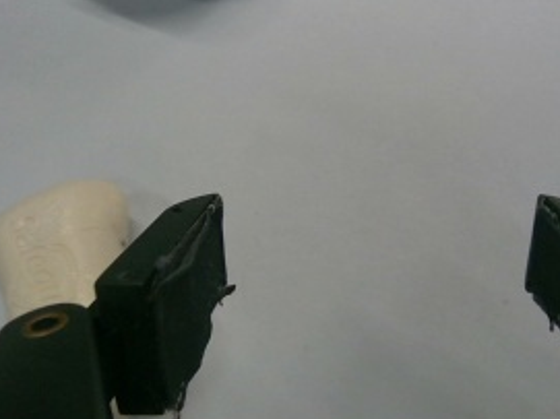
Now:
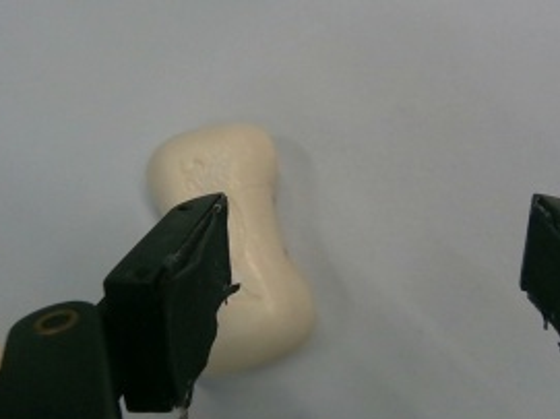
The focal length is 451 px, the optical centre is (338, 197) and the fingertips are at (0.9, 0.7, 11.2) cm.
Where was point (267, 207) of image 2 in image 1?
[107, 249]
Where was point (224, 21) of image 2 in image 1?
[79, 104]
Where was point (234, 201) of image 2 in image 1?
[65, 245]
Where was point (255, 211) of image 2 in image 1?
[89, 253]
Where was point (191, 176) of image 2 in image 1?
[21, 233]
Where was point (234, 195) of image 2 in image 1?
[67, 239]
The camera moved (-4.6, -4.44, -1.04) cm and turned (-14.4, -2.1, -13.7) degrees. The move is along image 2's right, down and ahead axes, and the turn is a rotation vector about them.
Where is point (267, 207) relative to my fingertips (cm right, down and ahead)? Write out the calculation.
Same point in image 1: (107, 249)
Lens distortion: small
Corrected for the turn = (107, 249) rotated by (14.4, 2.1, 13.7) degrees = (131, 82)
Disparity in x = 131 - 267 = -136 px
Pixels from centre = 131 - 338 = -207 px
Depth = (focal length * move right - pixels from centre * move ahead) / disparity = (451 * (-4.6) - (-207) * (-1.04)) / (-136) = (-2074.6 - 215.28) / (-136) = -2289.88 / (-136) = 16.8 cm
Right of the camera = (x - centre x) * depth / focal length = (267 - 338) * 16.8 / 451 = -2.6 cm
Down from the camera = (y - centre y) * depth / focal length = (207 - 197) * 16.8 / 451 = 0.4 cm
From the fingertips = (right, down, depth) - fingertips = (-2.6, 0.4, 16.8) - (0.9, 0.7, 11.2) = (-3.5, -0.3, 5.6) cm
Between the fingers? no
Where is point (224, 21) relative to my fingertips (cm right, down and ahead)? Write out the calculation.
Same point in image 1: (79, 104)
Lens distortion: small
Corrected for the turn = (79, 104) rotated by (14.4, 2.1, 13.7) degrees = (120, -84)
Disparity in y = -84 - 21 = -105 px
Pixels from centre = -84 - 197 = -281 px
Depth = (focal length * move down - pixels from centre * move ahead) / disparity = (451 * (-4.44) - (-281) * (-1.04)) / (-105) = (-2002.44 - 292.24) / (-105) = -2294.68 / (-105) = 21.9 cm
Right of the camera = (x - centre x) * depth / focal length = (224 - 338) * 21.9 / 451 = -5.5 cm
Down from the camera = (y - centre y) * depth / focal length = (21 - 197) * 21.9 / 451 = -8.5 cm
From the fingertips = (right, down, depth) - fingertips = (-5.5, -8.5, 21.9) - (0.9, 0.7, 11.2) = (-6.4, -9.2, 10.7) cm
Between the fingers? no
